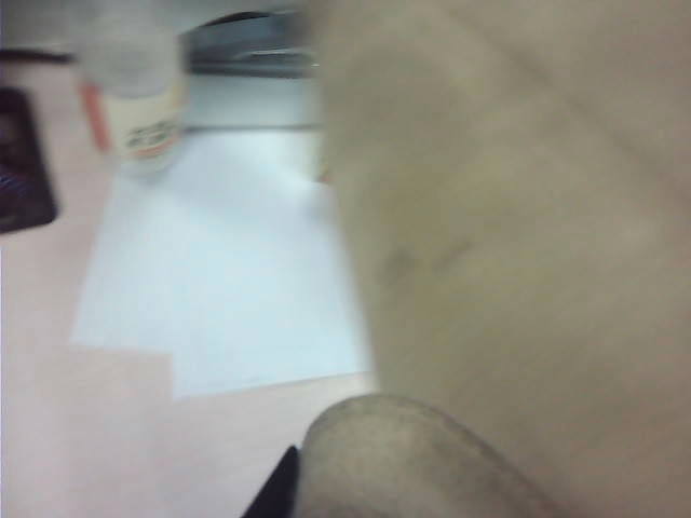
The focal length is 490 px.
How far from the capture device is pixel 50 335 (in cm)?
34.4

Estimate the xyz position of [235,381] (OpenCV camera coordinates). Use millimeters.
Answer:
(-91, 93, 376)

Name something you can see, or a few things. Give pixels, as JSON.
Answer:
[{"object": "canvas bag", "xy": [507, 248]}]

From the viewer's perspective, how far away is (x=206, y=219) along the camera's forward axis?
405mm

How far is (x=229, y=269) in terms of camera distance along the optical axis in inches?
15.73

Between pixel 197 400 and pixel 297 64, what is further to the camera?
pixel 297 64

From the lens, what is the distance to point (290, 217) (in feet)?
1.415

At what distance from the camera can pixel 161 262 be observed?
383 millimetres

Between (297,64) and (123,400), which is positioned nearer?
(123,400)

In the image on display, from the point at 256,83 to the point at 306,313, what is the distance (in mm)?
217

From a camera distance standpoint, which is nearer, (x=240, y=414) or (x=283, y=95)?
(x=240, y=414)

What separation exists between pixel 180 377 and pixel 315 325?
4.38 inches

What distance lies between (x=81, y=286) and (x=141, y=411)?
10.1cm

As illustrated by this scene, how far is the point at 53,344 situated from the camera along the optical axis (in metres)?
0.343

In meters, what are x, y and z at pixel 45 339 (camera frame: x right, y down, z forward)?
(-0.215, 0.055, 0.343)

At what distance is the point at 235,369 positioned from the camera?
379 millimetres

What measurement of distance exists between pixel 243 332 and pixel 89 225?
14.2 cm

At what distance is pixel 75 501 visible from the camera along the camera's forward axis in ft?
1.052
